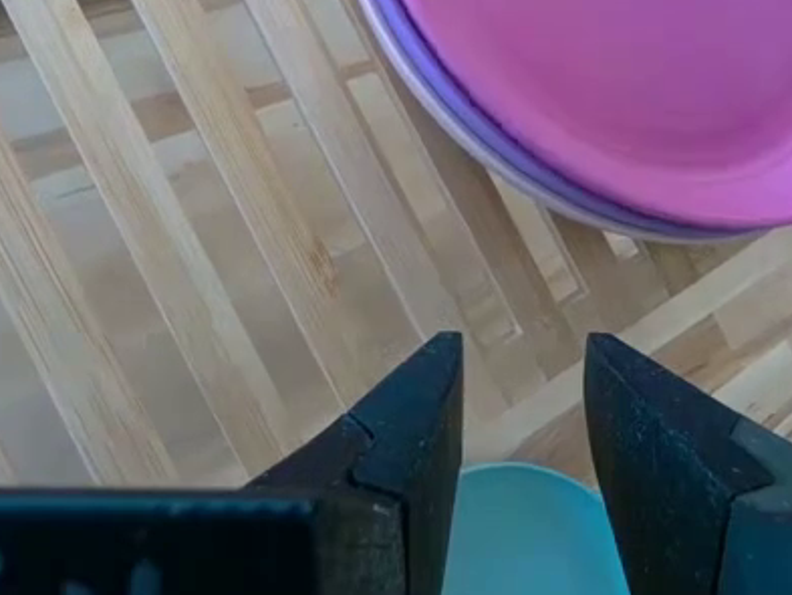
Q1. How much approach distance remains between the fingertips and the grey-teal plate located at <531, 537>? [centimeters]
A1. About 18.0cm

Q2. How much approach distance remains between the fingertips and the slats located at <23, 245>? [centimeters]
A2. About 4.1cm

Q3. How much approach distance remains between the fingertips and the purple plate located at <498, 144>? [centimeters]
A3. About 6.4cm

Q4. lateral/vertical alignment correction for the slats located at <23, 245>
[centimeters]
A4. 11.2cm to the left, 0.6cm up

Q5. Measure the sideways offset of the purple plate located at <498, 144> from the jaws. [centimeters]
A5. 0.4cm to the left

